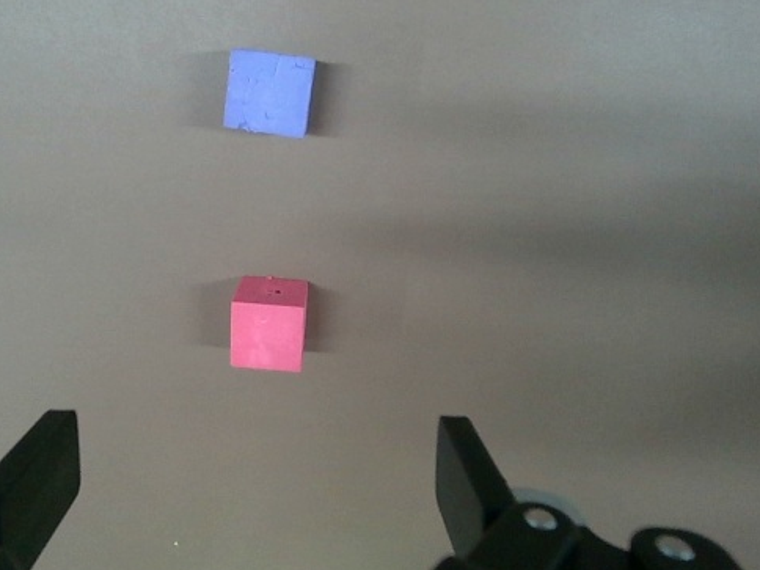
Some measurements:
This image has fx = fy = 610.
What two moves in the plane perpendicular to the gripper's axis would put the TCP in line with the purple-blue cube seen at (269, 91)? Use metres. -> The gripper should go 0.011 metres to the left and 0.131 metres up.
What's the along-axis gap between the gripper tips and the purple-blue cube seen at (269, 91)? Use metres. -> About 0.297 metres along the axis.
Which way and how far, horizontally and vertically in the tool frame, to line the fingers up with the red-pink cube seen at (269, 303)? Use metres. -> To line the gripper up with the red-pink cube seen at (269, 303) in its own frame, it should move 0.013 metres to the left and 0.035 metres down.
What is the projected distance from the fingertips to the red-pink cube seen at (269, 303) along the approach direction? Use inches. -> Approx. 13.0 inches.
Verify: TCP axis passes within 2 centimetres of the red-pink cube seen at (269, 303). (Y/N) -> N
